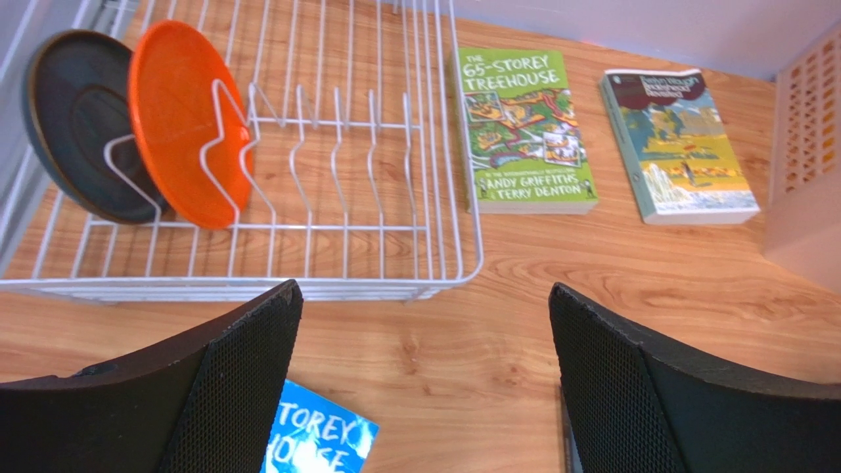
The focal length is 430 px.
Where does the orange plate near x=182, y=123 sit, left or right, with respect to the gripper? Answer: Left
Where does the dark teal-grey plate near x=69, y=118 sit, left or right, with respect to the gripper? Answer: Left
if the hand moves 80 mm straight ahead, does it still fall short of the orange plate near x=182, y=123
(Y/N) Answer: Y
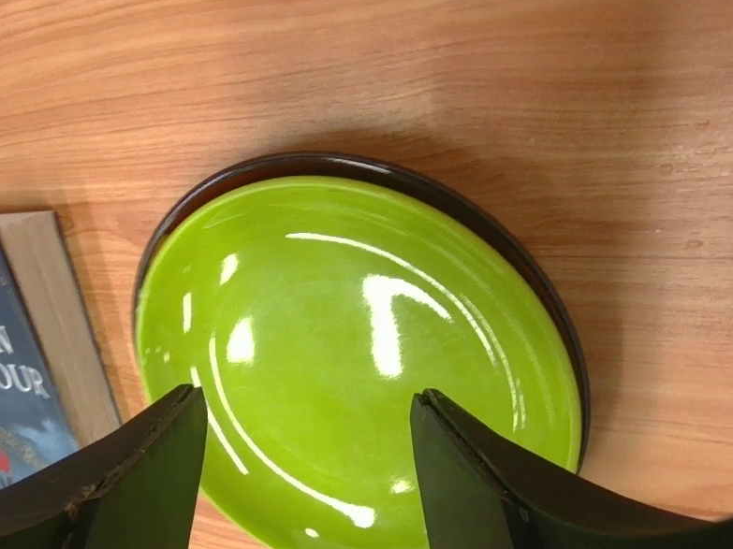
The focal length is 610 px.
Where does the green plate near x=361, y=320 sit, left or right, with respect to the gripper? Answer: Right
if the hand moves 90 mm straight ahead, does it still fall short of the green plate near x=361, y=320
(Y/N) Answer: N
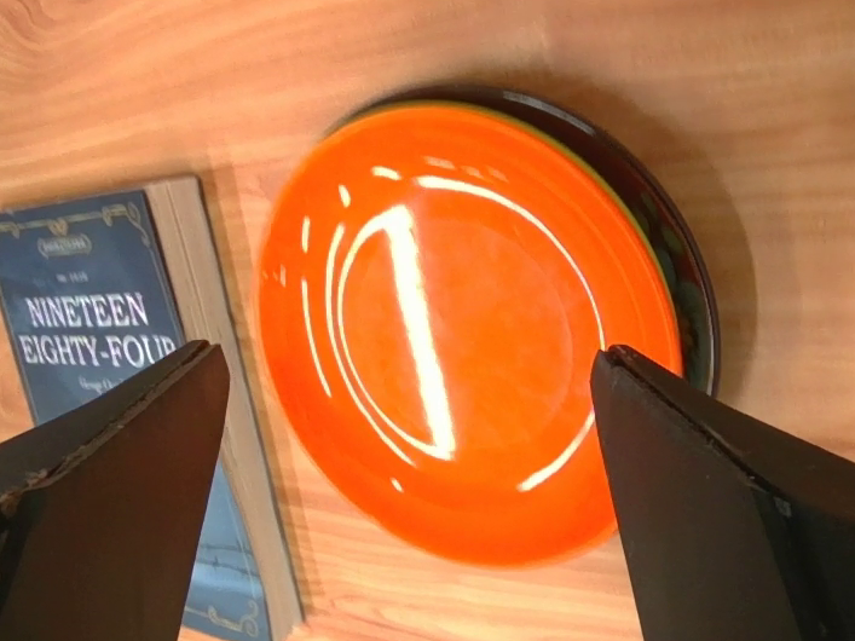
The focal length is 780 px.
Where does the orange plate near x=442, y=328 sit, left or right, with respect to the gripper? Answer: Right
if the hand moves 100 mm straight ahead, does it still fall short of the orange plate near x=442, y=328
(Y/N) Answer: N
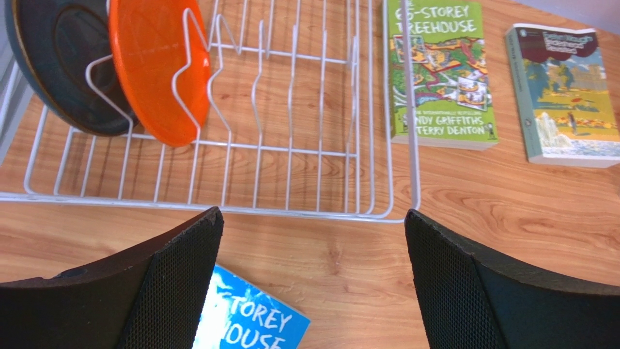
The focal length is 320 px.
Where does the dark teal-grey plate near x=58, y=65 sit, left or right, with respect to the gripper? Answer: Left
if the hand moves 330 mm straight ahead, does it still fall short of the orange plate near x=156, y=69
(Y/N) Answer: N
